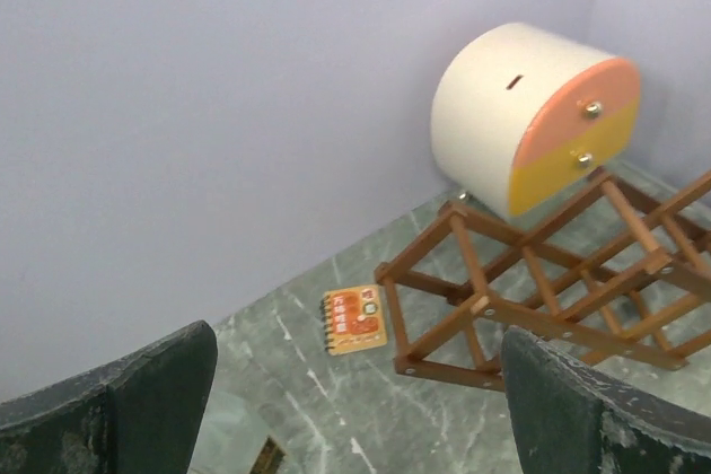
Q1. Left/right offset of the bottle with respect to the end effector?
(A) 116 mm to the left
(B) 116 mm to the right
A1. (A)

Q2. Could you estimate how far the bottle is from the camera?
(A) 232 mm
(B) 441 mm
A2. (B)

